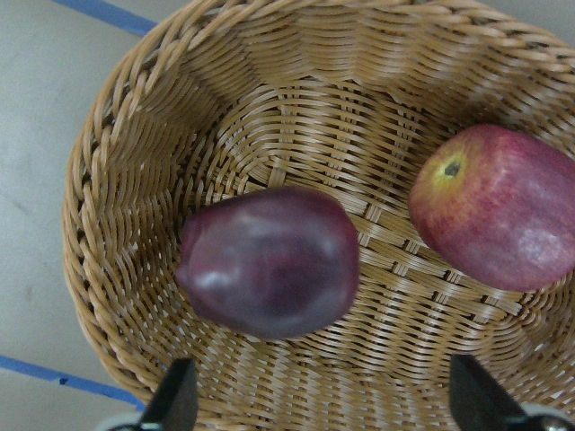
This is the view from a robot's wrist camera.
would 100 millimeters of forward travel leave the gripper short of the basket at (332, 96)
Yes or no? No
Aligning with the basket at (332, 96). Lateral correction? Vertical correction? (Unit: mm) Right: 12 millimeters, up: 115 millimeters
